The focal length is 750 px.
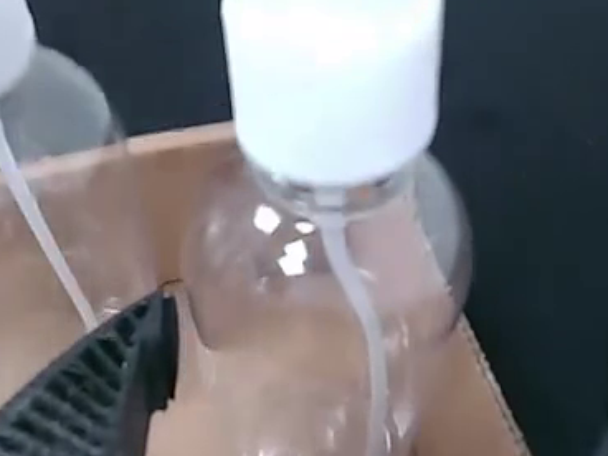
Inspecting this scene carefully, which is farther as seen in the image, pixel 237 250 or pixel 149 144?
pixel 149 144

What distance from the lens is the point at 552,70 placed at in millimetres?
255

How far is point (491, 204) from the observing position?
0.221 metres

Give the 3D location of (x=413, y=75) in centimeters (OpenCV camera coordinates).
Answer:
(1.1, -1.6, 7.8)

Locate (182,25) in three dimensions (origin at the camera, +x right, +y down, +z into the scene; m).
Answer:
(-0.044, -0.074, 0.269)

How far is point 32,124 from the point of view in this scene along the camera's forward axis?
0.105m

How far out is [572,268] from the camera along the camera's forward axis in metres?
0.209

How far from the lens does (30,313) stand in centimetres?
12.9

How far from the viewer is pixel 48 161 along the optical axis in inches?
4.30

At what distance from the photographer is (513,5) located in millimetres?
274

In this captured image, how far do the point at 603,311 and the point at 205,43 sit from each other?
15.6 cm

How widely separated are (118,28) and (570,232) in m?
0.166

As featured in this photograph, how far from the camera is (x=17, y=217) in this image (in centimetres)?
11.3

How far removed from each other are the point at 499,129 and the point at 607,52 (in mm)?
54

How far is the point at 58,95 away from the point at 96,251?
32mm

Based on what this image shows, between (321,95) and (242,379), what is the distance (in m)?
0.064

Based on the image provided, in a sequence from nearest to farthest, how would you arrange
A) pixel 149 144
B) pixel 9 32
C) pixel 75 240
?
pixel 9 32
pixel 75 240
pixel 149 144

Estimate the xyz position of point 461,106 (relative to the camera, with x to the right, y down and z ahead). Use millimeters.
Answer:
(50, -39, 245)

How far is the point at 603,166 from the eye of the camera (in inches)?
9.06

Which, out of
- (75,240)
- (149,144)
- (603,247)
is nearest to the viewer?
(75,240)

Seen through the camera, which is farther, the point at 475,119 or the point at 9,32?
the point at 475,119

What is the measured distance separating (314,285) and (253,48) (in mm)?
39

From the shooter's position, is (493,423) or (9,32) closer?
(9,32)
